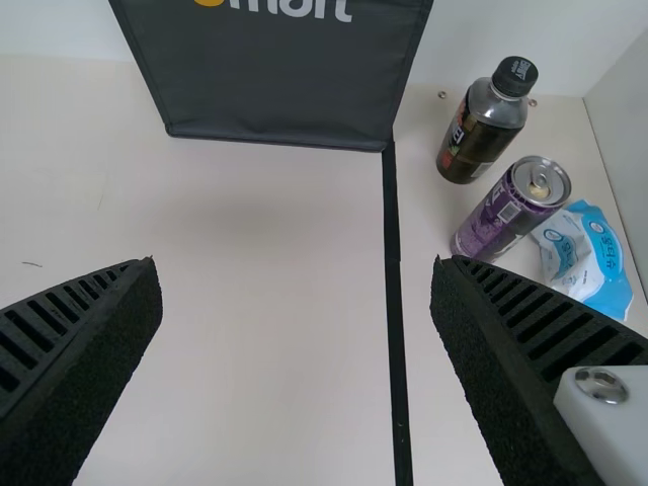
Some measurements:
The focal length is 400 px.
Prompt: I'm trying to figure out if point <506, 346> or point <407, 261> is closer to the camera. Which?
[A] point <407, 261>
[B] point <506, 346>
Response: B

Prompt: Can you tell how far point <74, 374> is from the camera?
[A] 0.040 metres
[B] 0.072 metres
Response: B

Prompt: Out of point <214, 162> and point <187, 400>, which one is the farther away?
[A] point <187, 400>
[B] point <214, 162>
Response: B

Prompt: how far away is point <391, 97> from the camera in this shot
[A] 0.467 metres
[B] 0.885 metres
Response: A

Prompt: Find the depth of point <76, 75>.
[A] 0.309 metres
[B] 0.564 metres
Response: B

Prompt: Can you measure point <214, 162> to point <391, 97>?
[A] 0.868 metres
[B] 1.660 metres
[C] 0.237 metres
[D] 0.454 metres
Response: C

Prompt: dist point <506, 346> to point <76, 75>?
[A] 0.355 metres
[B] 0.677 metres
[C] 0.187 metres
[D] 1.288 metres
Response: B

